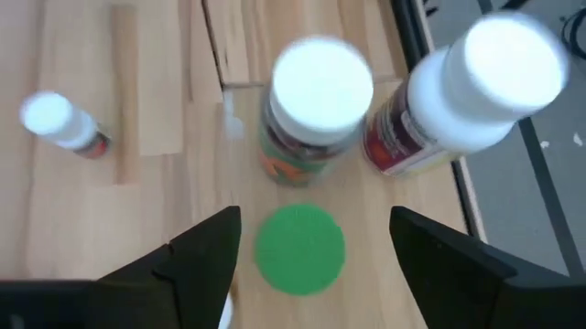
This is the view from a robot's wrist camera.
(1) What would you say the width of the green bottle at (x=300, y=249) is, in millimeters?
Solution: roughly 43 millimeters
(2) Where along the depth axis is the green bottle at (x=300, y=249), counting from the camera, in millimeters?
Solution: Estimated at 140 millimeters.
